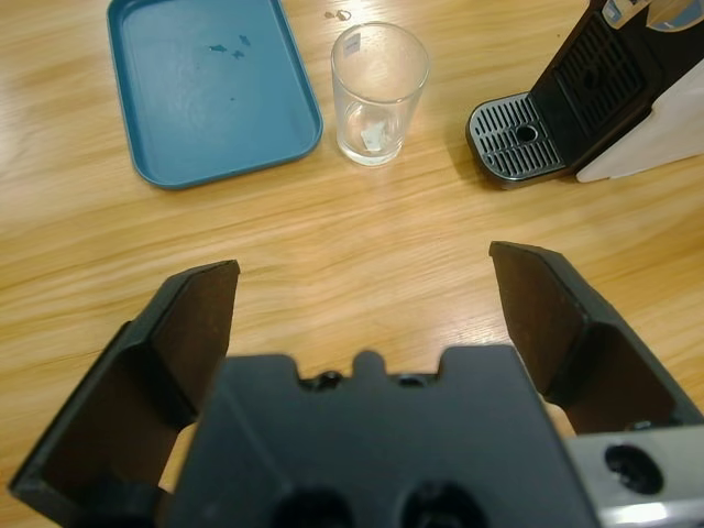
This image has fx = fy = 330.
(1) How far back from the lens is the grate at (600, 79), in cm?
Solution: I'd say 23.9 centimetres.
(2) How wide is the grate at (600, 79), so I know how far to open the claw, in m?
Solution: About 0.056 metres.
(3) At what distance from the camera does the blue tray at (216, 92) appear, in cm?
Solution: 31.1 centimetres, roughly.
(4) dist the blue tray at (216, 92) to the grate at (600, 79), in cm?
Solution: Close to 32.6 centimetres.
